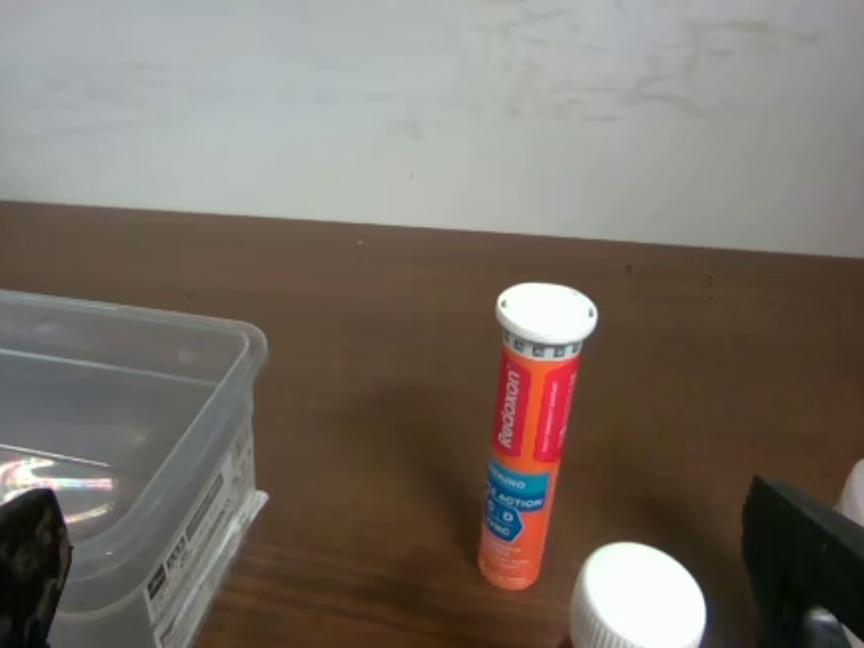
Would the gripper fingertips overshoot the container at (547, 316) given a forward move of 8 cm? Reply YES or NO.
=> NO
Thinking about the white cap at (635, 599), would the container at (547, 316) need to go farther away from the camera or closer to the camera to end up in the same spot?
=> closer
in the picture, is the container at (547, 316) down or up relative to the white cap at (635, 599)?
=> up
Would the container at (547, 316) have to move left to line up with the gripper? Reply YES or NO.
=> YES
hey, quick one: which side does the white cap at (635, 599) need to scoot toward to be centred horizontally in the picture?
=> left
